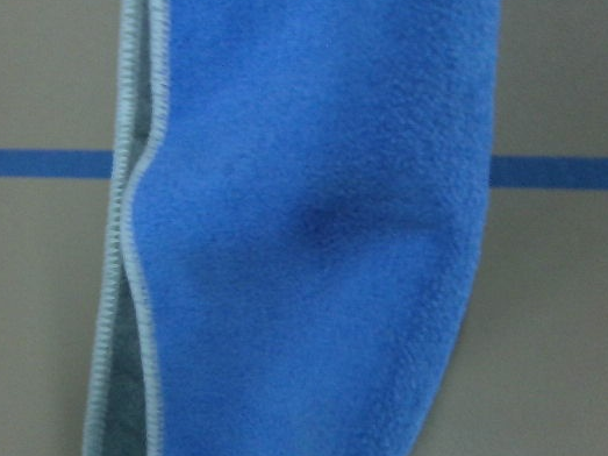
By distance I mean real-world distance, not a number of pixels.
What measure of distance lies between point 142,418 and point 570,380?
5.80 inches

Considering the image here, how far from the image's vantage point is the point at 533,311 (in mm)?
177

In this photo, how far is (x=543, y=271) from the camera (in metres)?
0.176

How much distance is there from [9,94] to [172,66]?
0.063 meters

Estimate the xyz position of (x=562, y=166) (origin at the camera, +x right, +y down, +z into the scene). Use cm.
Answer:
(8.2, -1.9, 17.3)

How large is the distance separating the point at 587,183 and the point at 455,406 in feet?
0.277

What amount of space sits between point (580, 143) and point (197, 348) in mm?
142

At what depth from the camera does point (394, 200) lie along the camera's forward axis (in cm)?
17.7

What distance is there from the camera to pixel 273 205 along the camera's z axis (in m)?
0.182

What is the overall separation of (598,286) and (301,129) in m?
0.109

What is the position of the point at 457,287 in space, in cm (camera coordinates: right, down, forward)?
(5.0, 2.0, 17.6)

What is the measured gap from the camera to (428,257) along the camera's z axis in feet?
0.581

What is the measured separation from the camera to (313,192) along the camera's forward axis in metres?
0.182

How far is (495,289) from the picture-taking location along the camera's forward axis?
178mm

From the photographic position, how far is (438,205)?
6.88 inches

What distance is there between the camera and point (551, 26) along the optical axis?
17.0 centimetres

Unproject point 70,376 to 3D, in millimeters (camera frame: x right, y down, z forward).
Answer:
(-88, 56, 200)

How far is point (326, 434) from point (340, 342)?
0.031 meters
